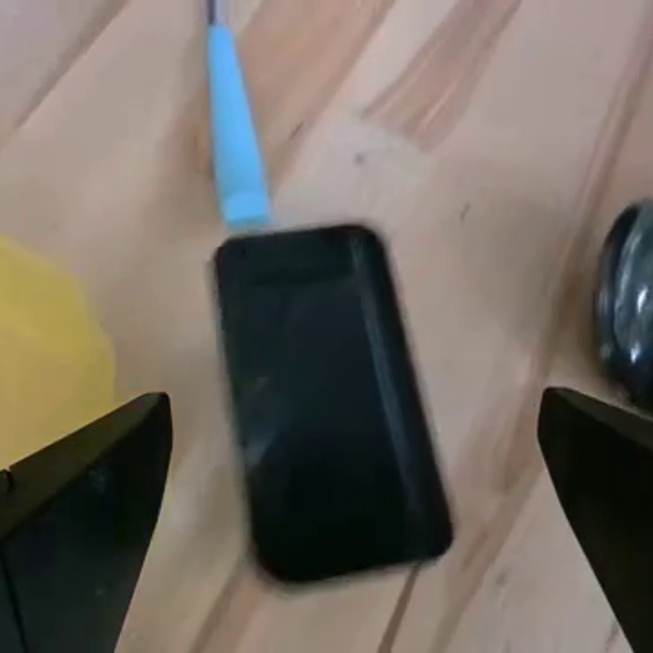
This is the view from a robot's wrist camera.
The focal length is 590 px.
Checking the blue-handled spoon located at (231, 124) against the black lid located at (331, 394), the farther from the camera turns out to be the blue-handled spoon.
The distance from the black lid located at (331, 394) to the blue-handled spoon located at (231, 124) is 12.7 cm.
The real width of the black lid located at (331, 394) is roughly 3.0 cm.
At full length, the black lid located at (331, 394) measures close to 5.5 cm.
